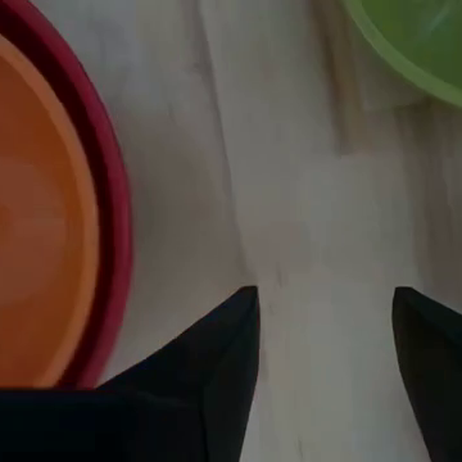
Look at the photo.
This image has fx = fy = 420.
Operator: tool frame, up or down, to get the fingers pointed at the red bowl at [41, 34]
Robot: It's up in the gripper's frame.
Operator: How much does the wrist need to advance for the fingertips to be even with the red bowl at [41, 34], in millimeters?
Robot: 97 mm or so.
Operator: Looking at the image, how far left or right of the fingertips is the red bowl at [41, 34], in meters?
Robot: Should be 0.11 m left.
